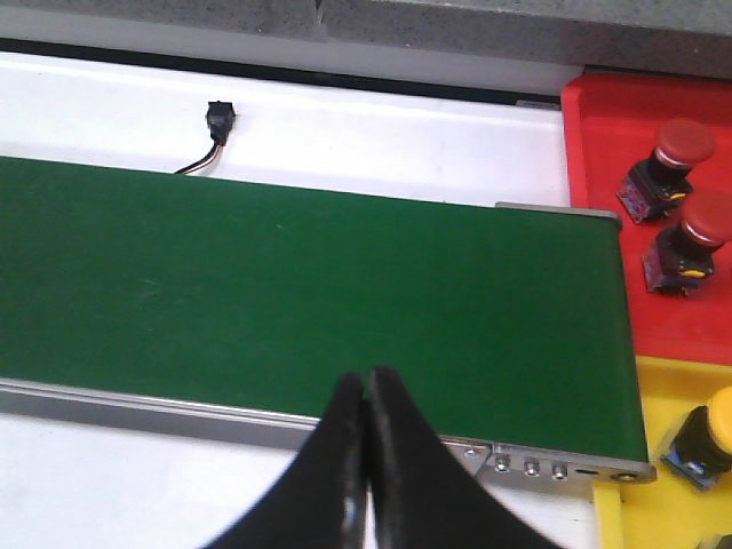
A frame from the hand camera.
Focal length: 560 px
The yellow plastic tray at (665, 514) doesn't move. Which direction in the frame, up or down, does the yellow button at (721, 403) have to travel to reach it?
Down
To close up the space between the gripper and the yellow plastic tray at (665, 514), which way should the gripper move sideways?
Right
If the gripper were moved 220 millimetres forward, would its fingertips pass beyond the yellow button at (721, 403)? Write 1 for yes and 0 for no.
1
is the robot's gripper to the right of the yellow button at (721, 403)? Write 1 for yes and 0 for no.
0
